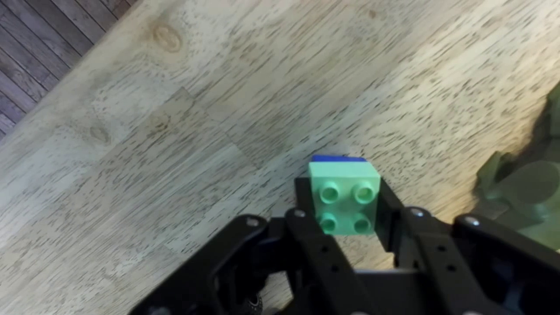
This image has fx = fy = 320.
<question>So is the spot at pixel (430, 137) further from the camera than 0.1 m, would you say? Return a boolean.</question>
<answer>true</answer>
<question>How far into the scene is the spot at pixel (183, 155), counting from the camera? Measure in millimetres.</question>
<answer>184 mm</answer>
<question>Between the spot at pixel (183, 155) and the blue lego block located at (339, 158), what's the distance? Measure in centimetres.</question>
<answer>8.9 cm</answer>
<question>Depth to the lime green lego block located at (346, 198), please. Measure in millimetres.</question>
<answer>151 mm</answer>
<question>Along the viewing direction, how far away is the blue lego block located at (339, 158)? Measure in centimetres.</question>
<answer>18.0 cm</answer>
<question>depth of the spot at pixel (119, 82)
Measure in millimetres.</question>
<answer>168 mm</answer>
